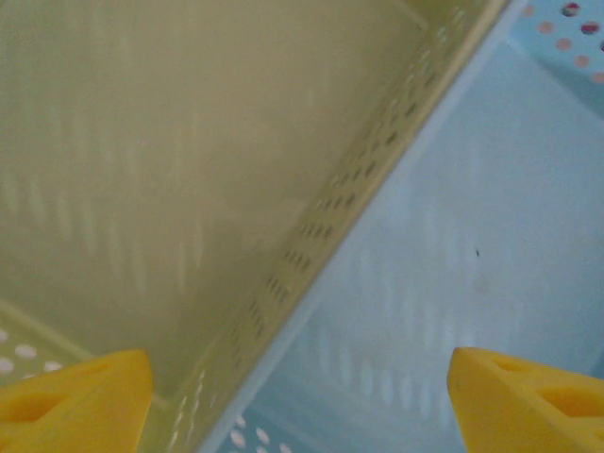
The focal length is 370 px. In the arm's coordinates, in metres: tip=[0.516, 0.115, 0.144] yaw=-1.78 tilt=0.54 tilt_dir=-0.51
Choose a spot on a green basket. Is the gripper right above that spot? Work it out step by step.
Green basket: at (171, 170)
Where the gripper would land: (282, 338)
Error right in the picture ≈ -0.048 m
Error up in the picture ≈ 0.074 m
Picture right, in the arm's axes = (cos(yaw), sin(yaw)) = (cos(-1.78), sin(-1.78)) = (-0.208, -0.978)
Picture up, in the arm's axes = (-sin(yaw), cos(yaw)) = (0.978, -0.208)
Move = error right * picture right + error up * picture up = -0.048 * (-0.208, -0.978) + 0.074 * (0.978, -0.208) = (0.082, 0.032) m
New position = tip + move = (0.516, 0.115) + (0.082, 0.032) = (0.598, 0.147) m
Distance to move = sqrt(0.082^2 + 0.032^2) = 0.088 m
Lined up (within 0.02 m)? 0.088 >= 0.02, so no
